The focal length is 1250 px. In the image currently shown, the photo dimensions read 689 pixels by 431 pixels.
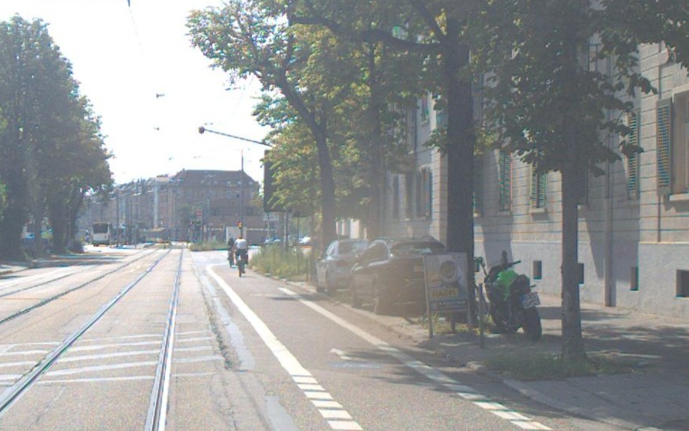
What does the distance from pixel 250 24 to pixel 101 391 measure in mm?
23896

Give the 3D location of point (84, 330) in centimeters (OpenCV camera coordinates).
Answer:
(-433, 183, 2047)

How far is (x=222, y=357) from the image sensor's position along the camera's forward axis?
1615cm

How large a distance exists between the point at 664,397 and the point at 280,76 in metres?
25.9

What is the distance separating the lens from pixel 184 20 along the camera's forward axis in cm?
3752

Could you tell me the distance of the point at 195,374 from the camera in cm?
1401

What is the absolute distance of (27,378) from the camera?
44.3 feet

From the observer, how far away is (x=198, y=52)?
37921 mm

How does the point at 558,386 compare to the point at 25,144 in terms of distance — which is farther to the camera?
the point at 25,144

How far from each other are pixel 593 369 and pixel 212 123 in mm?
35820

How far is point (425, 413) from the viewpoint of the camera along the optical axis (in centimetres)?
1168

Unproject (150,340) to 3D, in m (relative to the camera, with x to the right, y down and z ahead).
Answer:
(-2.93, 1.79, 18.63)

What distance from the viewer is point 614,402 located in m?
13.0

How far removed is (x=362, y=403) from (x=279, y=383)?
1.58m

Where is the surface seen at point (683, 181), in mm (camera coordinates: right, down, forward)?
(6015, -574, 22973)

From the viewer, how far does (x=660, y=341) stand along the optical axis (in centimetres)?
1827

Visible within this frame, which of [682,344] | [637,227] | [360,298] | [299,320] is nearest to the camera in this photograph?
[682,344]

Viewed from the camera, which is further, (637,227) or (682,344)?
(637,227)

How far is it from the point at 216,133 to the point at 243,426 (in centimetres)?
4840

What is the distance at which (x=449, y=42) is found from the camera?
21.7 meters

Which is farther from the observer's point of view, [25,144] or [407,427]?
[25,144]

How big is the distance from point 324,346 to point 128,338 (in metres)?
2.96

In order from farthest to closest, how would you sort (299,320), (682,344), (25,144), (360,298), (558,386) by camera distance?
(25,144) > (360,298) > (299,320) > (682,344) > (558,386)
